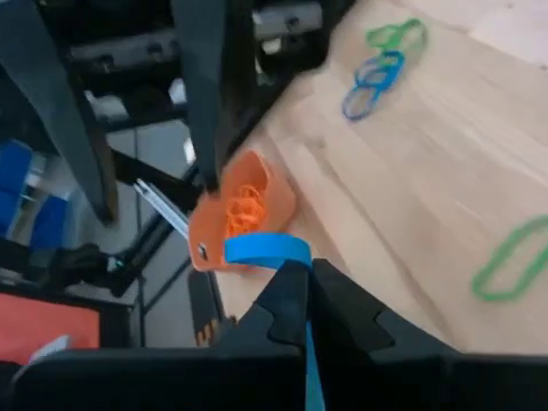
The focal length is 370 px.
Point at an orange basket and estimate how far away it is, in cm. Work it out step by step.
Position in the image: (254, 206)
Opposite edges: (195, 267), (277, 172)
Size in pixels = √((277 - 195)² + (267 - 172)²) = 125 px
Real size ≈ 15.9 cm
Distance from the camera = focal length · real size / size in pixels = 370 · 15.9 / 125 = 47.1 cm
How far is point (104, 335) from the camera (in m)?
2.31
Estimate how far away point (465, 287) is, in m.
0.28
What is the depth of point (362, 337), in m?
0.06
